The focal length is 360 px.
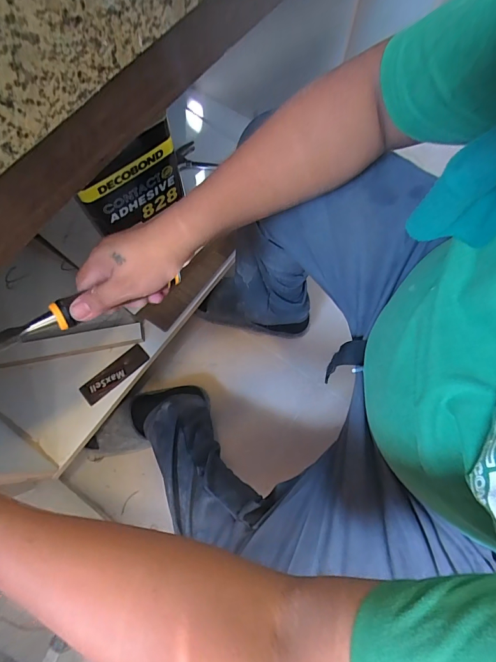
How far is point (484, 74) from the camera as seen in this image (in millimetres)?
251

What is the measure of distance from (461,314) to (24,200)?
0.356 m

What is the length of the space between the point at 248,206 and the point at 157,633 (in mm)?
332

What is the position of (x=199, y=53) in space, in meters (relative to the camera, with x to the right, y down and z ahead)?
(-0.046, -0.259, 0.336)

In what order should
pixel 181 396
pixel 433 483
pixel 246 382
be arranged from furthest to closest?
1. pixel 246 382
2. pixel 181 396
3. pixel 433 483

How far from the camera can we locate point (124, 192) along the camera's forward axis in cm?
54.4

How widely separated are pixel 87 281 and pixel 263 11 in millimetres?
347

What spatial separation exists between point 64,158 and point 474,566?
57.0cm

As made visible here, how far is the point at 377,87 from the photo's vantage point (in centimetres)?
31.9

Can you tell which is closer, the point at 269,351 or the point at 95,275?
the point at 95,275

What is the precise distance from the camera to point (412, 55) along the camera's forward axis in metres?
0.291

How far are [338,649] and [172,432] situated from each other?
480 millimetres

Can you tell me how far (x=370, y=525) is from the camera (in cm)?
40.4

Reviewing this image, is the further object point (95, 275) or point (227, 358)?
point (227, 358)

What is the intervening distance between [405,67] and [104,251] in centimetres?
29.9

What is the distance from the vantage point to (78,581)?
23.8 cm

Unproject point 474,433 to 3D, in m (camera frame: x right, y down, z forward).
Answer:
(0.168, 0.076, 0.267)

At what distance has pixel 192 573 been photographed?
24.5 cm

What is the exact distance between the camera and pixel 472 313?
279 mm

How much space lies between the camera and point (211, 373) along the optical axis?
0.820 metres

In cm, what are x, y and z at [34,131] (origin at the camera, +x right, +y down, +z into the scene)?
(-13.3, -12.4, 22.4)

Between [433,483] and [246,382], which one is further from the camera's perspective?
[246,382]

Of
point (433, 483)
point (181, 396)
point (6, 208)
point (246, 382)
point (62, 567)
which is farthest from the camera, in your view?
point (246, 382)
